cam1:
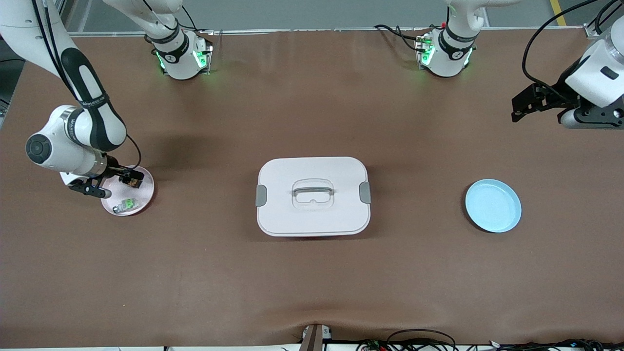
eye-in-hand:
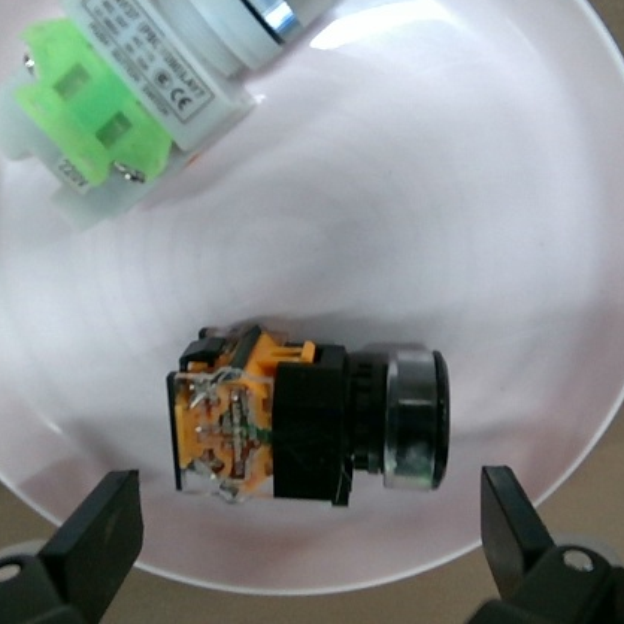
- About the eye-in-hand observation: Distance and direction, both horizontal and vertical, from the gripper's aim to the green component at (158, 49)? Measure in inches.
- left: 1.1 inches, up: 4.2 inches
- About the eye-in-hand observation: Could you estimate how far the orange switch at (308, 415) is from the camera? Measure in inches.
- roughly 5.5 inches
